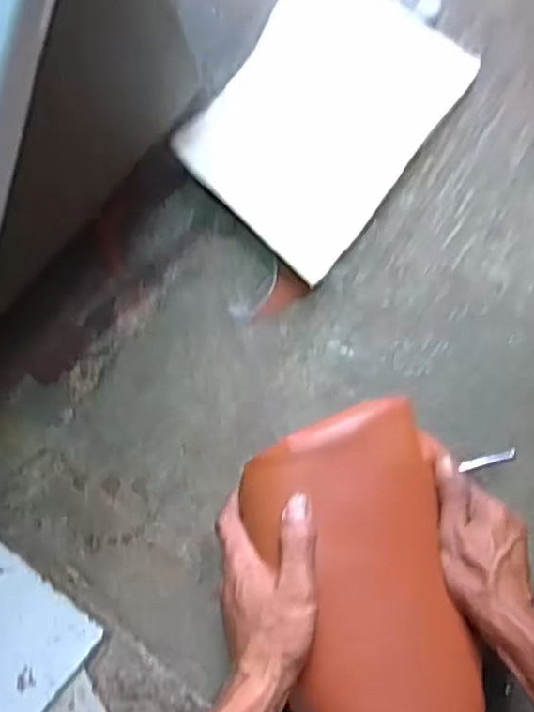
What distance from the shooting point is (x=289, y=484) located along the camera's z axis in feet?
1.46

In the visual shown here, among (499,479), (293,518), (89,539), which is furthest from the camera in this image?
(89,539)

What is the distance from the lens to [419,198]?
57.3 centimetres

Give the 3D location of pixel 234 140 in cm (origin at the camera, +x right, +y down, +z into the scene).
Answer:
(-2.3, -16.4, 57.6)

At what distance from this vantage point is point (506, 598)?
1.396 ft

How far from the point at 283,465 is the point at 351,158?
0.27 meters

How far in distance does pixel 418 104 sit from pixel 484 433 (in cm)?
27.3

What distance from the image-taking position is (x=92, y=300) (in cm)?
61.1

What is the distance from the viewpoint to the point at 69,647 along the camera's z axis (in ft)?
1.86

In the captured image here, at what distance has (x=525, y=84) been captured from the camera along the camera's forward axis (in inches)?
22.30

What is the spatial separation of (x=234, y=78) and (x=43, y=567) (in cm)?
45.2

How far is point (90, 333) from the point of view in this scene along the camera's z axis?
613 mm

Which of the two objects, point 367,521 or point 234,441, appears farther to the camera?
point 234,441

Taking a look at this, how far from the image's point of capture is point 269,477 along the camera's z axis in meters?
0.45

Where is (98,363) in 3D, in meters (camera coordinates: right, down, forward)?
(-0.150, 0.014, 0.610)

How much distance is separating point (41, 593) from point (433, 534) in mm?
363

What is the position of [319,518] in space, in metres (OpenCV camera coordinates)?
(0.038, 0.117, 0.445)

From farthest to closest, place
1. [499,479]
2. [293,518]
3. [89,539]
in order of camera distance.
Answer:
[89,539], [499,479], [293,518]

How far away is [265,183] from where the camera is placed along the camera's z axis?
0.57m

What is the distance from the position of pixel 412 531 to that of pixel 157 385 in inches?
10.53

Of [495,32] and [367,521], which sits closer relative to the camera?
[367,521]

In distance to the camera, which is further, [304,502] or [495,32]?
[495,32]

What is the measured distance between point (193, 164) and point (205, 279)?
90 millimetres
